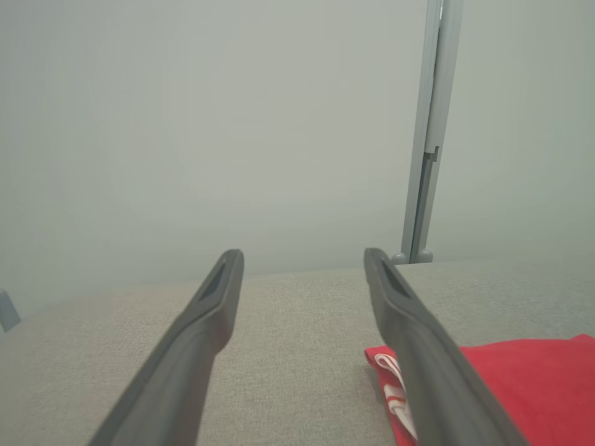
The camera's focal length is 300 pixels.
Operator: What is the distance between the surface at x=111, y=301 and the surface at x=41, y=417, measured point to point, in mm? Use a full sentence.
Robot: Between the surface at x=111, y=301 and the surface at x=41, y=417, the distance is 186 mm.
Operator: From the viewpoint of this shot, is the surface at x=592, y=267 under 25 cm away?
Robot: No.
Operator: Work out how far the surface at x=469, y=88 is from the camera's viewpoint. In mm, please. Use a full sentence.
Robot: The surface at x=469, y=88 lies at roughly 651 mm from the camera.
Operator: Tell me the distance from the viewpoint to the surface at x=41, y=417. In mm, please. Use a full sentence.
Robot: The camera is separated from the surface at x=41, y=417 by 239 mm.
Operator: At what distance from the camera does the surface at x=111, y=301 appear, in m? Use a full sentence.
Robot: The estimated depth of the surface at x=111, y=301 from the camera is 0.412 m.
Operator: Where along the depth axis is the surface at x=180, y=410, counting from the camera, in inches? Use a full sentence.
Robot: The surface at x=180, y=410 is at a depth of 2.3 in.
